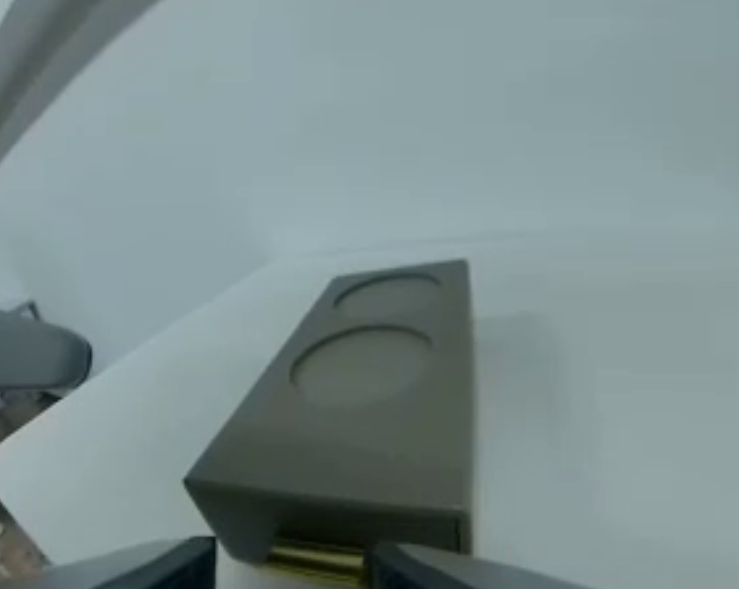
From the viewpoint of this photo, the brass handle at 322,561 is 14 centimeters away.
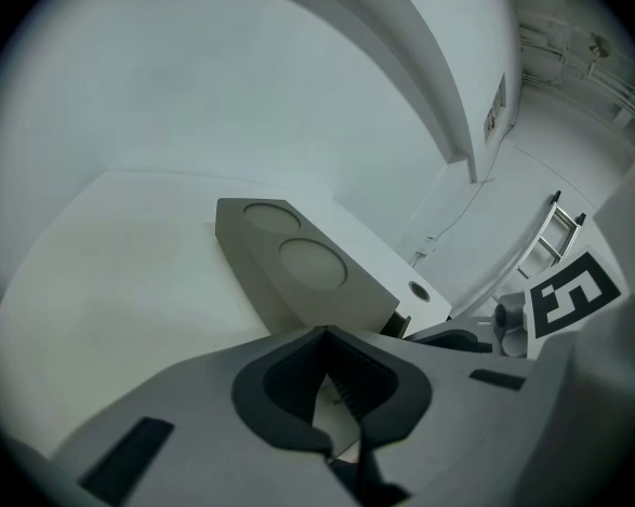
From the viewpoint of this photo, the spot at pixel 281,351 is 7 centimeters away.
